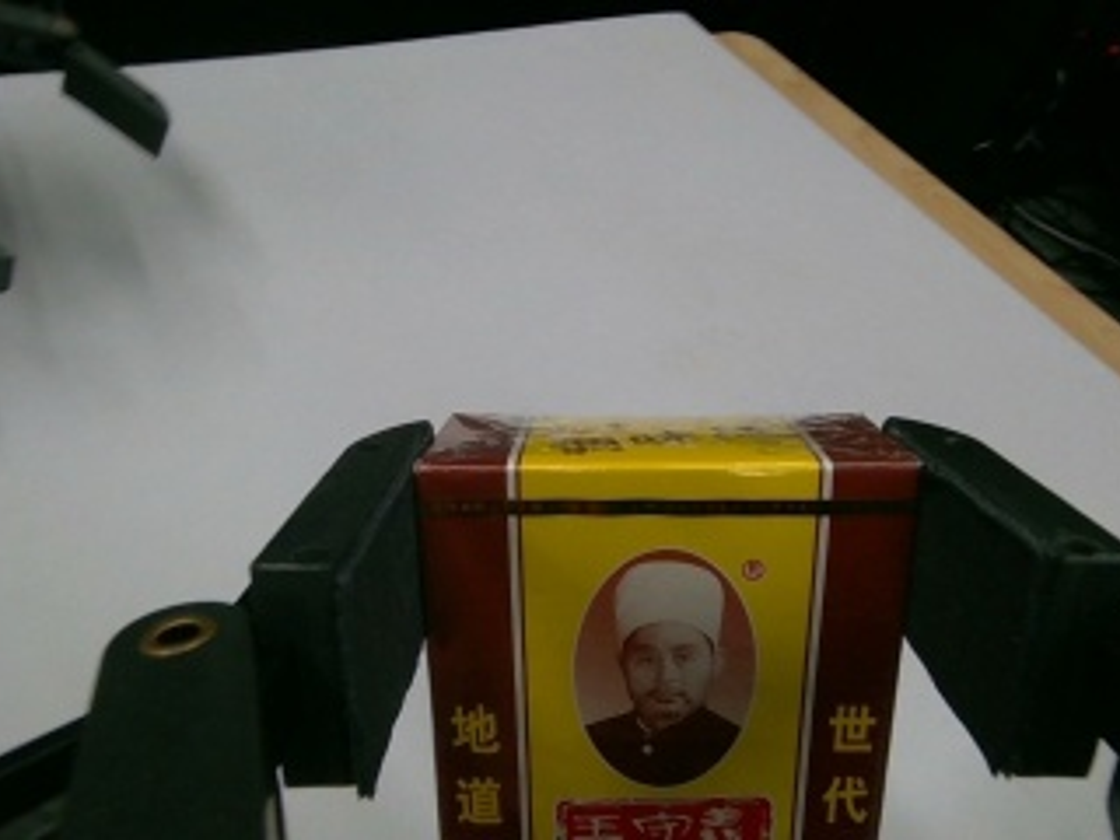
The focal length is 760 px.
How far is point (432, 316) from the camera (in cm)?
32.7
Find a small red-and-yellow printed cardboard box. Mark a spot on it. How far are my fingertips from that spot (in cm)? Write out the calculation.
Where the fingertips would meet: at (653, 463), depth ≈ 11.2 cm
Small red-and-yellow printed cardboard box: at (670, 554), depth ≈ 8.2 cm
Forward = object depth - fingertip depth = 8.2 - 11.2 = -3.0 cm
Right of the fingertips ≈ -0.1 cm
Down from the fingertips ≈ 0.8 cm
Distance = √(forward² + right² + down²) = √((-3.0)² + (-0.1)² + 0.8²) = 3.1 cm
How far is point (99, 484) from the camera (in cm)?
25.6
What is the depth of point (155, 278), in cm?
31.5
